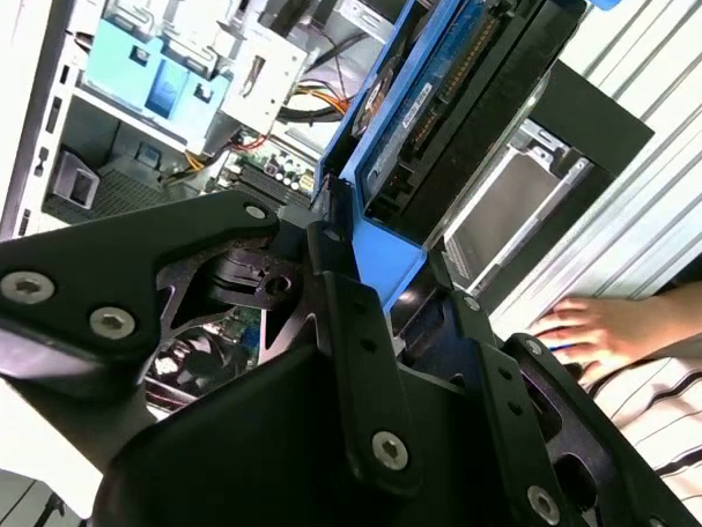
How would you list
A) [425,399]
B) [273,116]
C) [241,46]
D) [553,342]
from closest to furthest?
[425,399], [241,46], [273,116], [553,342]

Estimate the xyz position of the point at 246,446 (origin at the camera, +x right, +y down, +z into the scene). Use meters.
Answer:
(-0.014, 0.025, 0.063)

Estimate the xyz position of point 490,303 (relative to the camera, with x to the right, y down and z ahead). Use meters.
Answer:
(0.109, 0.031, 0.357)

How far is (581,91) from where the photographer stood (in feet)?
0.92

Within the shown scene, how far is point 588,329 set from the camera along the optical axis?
52.7 cm

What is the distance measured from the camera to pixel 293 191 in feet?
1.56

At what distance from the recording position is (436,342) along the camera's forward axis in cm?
12.2

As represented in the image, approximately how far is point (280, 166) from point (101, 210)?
171mm

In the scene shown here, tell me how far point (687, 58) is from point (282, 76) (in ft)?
1.28

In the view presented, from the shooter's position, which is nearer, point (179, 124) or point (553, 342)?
point (179, 124)

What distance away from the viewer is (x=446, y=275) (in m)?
0.14

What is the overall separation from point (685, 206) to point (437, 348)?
1.693ft

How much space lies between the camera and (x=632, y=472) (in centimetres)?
9.1

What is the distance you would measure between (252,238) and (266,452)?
0.166 feet

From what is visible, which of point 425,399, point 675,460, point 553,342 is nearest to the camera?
point 425,399

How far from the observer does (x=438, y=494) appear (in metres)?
0.07

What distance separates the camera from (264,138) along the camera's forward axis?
444 millimetres

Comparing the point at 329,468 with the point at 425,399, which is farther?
the point at 425,399

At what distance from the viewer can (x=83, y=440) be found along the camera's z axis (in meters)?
0.06

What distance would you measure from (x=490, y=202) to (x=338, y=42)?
21.1 cm

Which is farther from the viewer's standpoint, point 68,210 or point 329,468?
point 68,210

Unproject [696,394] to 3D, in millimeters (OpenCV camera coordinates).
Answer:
(498, 189, 652)

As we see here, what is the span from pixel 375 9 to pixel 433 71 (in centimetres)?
16.5
